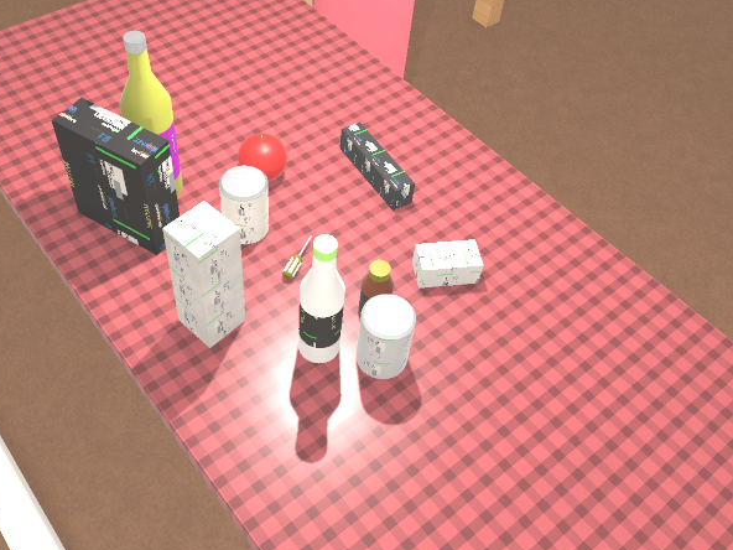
As far as I can tell, the box at (447,263) is one hundred twenty-one centimetres from the camera.
The surface at (13,278) lies at roughly two hundred twenty-six centimetres from the camera.
The image puts the surface at (281,166) at a depth of one hundred thirty-one centimetres.
